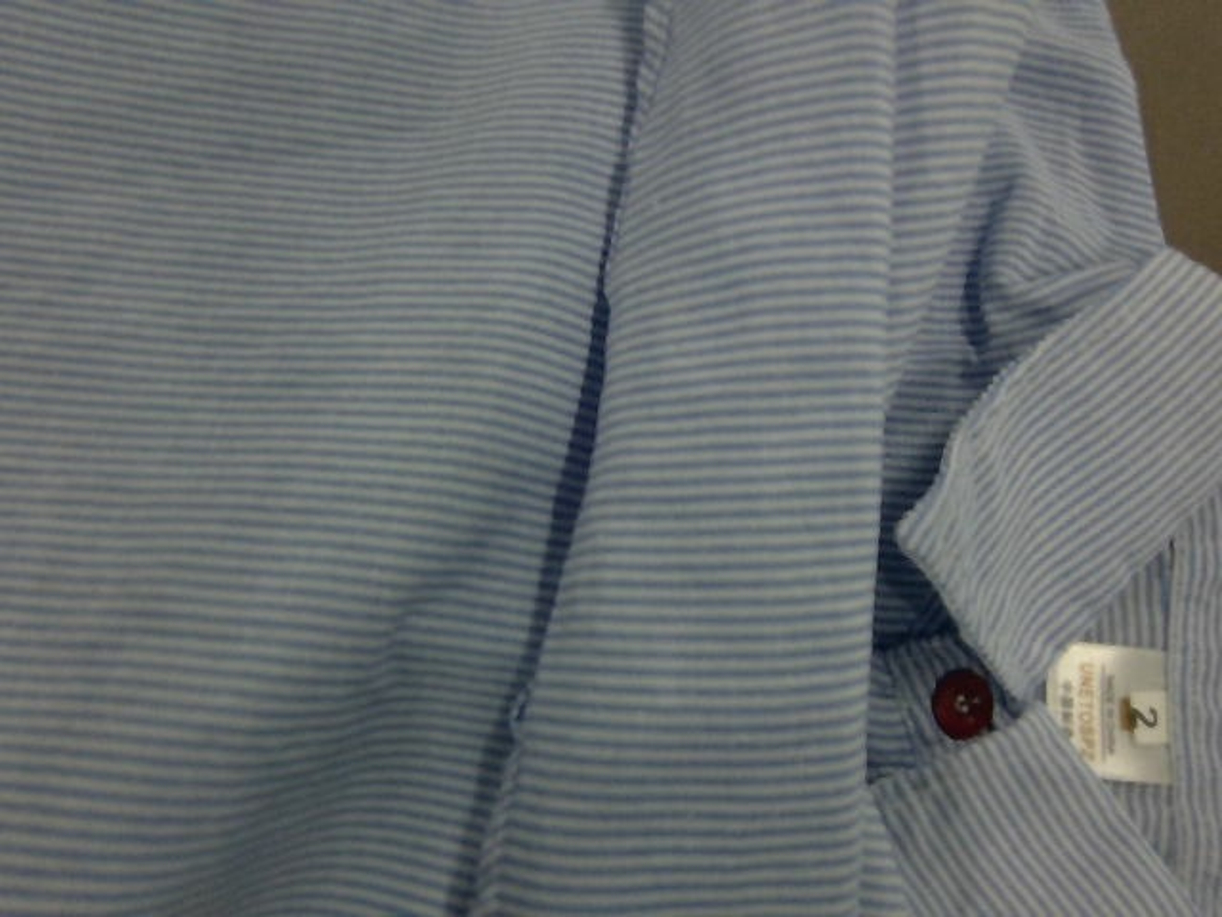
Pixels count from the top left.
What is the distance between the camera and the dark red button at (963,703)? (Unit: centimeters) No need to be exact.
Measured from the camera, the dark red button at (963,703) is 16 centimeters away.
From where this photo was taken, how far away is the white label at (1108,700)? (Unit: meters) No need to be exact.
The depth of the white label at (1108,700) is 0.17 meters.
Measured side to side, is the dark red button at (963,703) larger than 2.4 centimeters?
no
